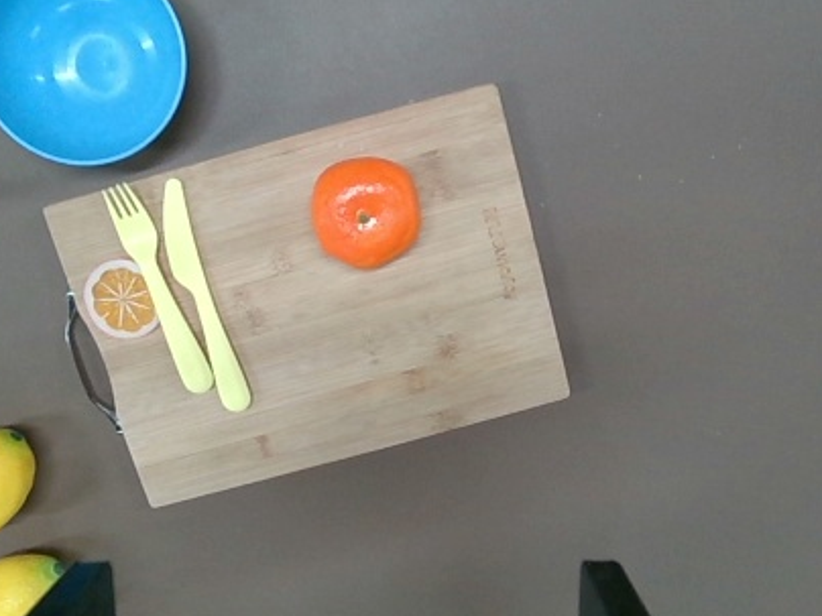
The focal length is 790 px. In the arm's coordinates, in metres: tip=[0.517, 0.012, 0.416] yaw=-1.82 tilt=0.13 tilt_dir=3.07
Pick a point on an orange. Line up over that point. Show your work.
Orange: at (363, 196)
Going straight down, the gripper lands at: (369, 258)
Gap right in the picture ≈ -0.003 m
Gap up in the picture ≈ 0.041 m
Picture right, in the arm's axes = (cos(yaw), sin(yaw)) = (cos(-1.82), sin(-1.82)) = (-0.247, -0.969)
Picture up, in the arm's axes = (-sin(yaw), cos(yaw)) = (0.969, -0.247)
Move = gap right · picture right + gap up · picture up = -0.003 · (-0.247, -0.969) + 0.041 · (0.969, -0.247) = (0.040, -0.007) m
New position = tip + move = (0.517, 0.012) + (0.040, -0.007) = (0.557, 0.005) m
Distance to move = √(0.040² + (-0.007)²) = 0.041 m
Lined up to begin with (within 0.02 m)? 0.041 ≥ 0.02, so no
